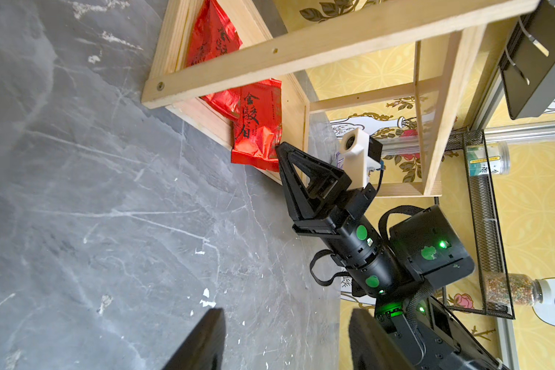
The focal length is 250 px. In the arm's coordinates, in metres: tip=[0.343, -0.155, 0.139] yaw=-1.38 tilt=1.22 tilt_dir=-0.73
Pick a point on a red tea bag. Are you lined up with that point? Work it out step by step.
Red tea bag: pixel (258, 126)
Where the gripper would land if lowered vertically: (81, 284)
Error right in the image ≈ 0.124 m
Error up in the image ≈ 0.127 m
Image right, in the arm's axes = (cos(yaw), sin(yaw)) = (cos(-1.38), sin(-1.38)) = (0.190, -0.982)
Image up, in the arm's axes = (-sin(yaw), cos(yaw)) = (0.982, 0.190)
Move = error right × image right + error up × image up = 0.124 × (0.190, -0.982) + 0.127 × (0.982, 0.190) = (0.148, -0.098) m
New position = tip + move = (0.343, -0.155) + (0.148, -0.098) = (0.491, -0.253) m
Length of the move = √(0.148² + (-0.098)²) = 0.178 m
Lined up (within 0.02 m)? 0.178 ≥ 0.02, so no
